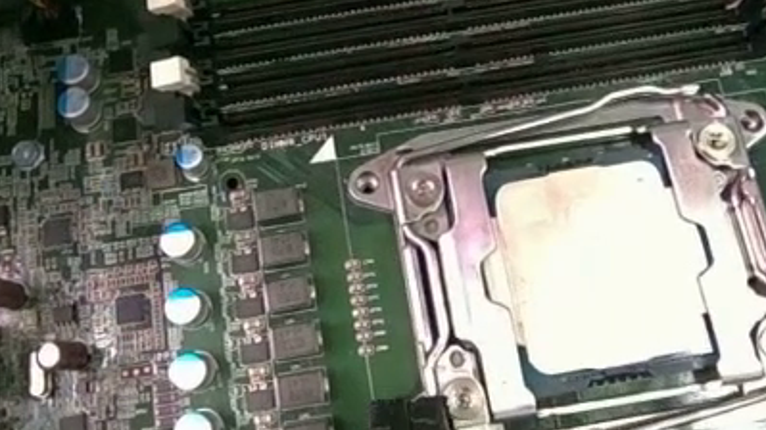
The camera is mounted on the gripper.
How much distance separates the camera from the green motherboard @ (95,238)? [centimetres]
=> Approximately 18 centimetres.
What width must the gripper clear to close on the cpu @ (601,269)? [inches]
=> 2 inches
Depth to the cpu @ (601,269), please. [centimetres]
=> Looks like 17 centimetres.
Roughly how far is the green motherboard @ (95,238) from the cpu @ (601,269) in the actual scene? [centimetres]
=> Around 12 centimetres.
